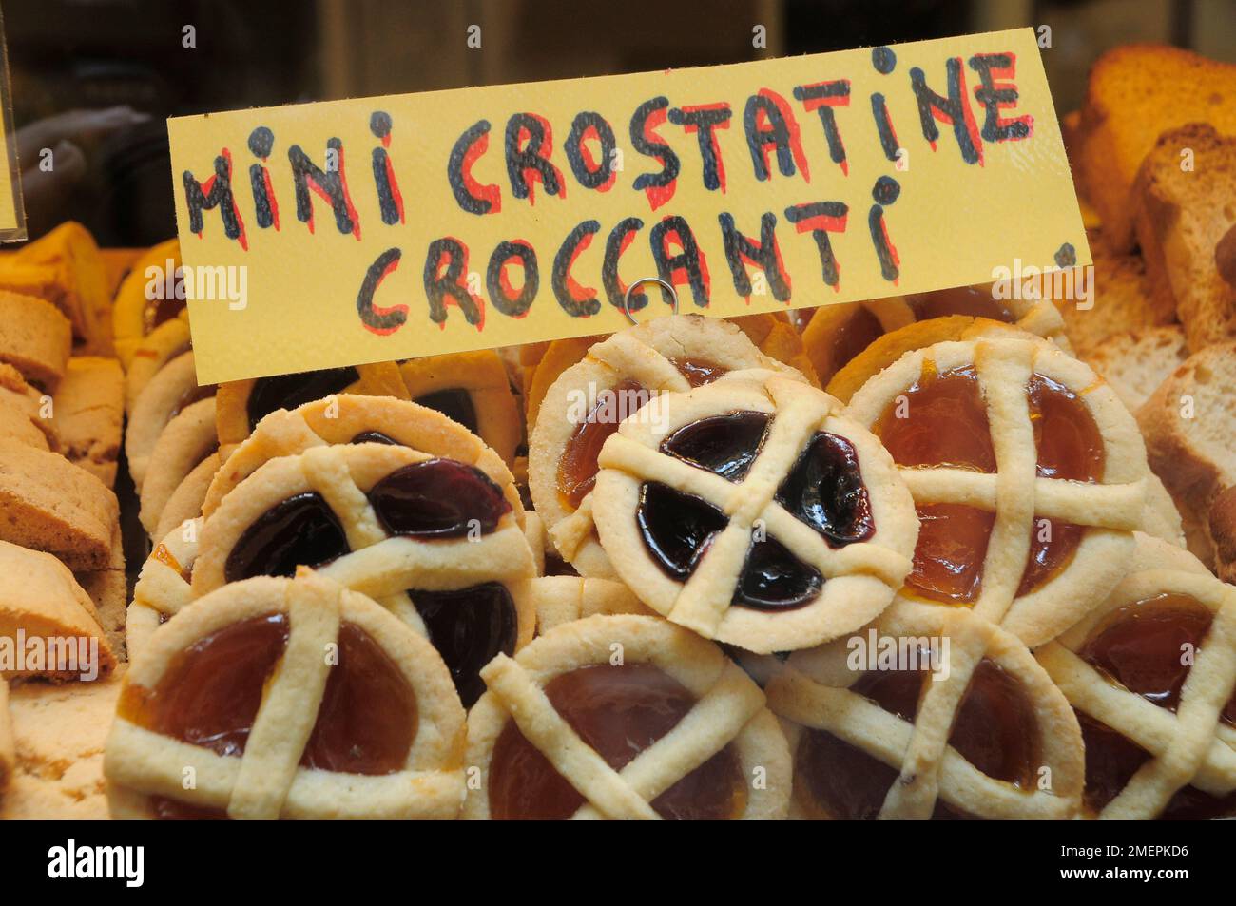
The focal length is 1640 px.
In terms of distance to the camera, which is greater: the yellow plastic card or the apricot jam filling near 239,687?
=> the yellow plastic card
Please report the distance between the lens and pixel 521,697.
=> 31.7 cm
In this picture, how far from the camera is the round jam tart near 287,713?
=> 30.4 cm
